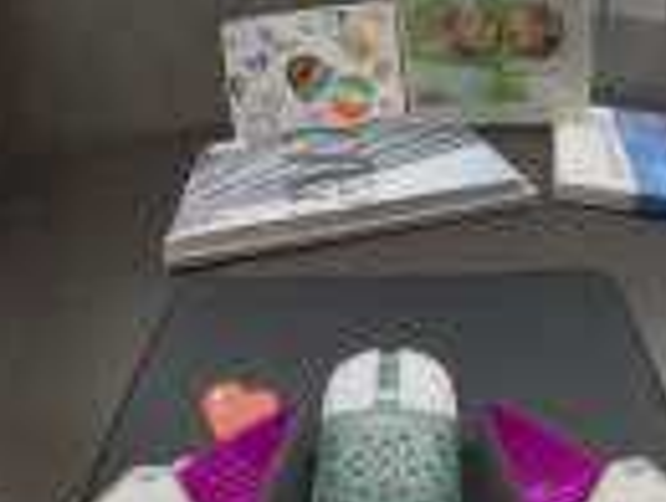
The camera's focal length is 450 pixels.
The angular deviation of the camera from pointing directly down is 55 degrees.
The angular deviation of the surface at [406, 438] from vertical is 79 degrees.
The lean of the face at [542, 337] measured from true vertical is 90 degrees.
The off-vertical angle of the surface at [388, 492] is 68 degrees.
